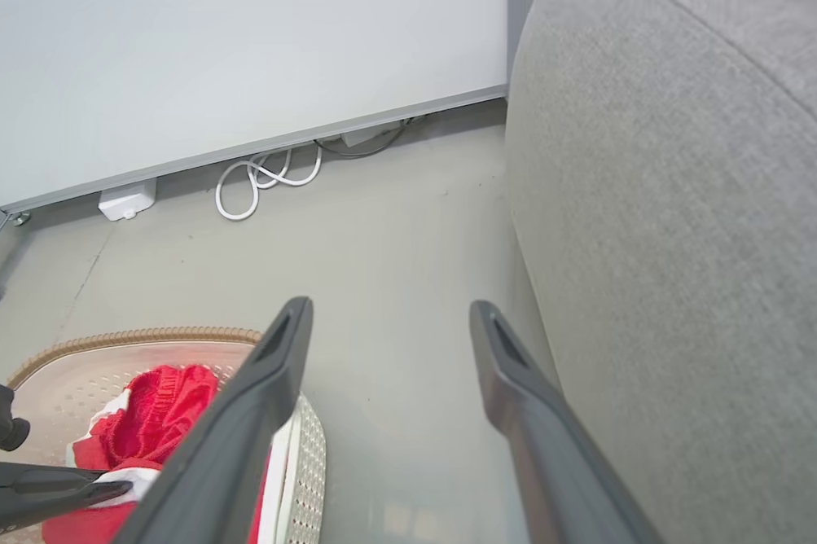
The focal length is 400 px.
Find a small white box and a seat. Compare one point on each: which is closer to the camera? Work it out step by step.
Small white box: at (125, 199), depth ≈ 71.8 cm
Seat: at (690, 245), depth ≈ 13.5 cm
Compare the depths: 13.5 < 71.8
Answer: seat
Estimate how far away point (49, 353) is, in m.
0.351
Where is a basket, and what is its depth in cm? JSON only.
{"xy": [145, 335], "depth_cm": 34.4}
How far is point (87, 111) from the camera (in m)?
0.581
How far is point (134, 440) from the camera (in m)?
0.337
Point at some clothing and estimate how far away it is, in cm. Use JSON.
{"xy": [151, 407], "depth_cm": 34.5}
